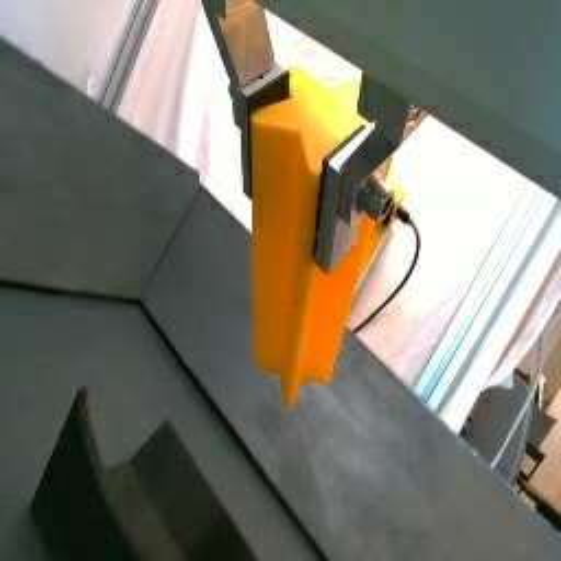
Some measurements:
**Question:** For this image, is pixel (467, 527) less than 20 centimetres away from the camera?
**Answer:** no

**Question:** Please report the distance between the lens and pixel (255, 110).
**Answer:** 13.0 centimetres

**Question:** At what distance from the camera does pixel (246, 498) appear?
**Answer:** 36.3 centimetres

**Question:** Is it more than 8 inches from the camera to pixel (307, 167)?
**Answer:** no

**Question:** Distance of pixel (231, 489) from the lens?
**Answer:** 35.8 centimetres

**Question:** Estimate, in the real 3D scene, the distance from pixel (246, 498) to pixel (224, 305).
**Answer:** 21.6 centimetres

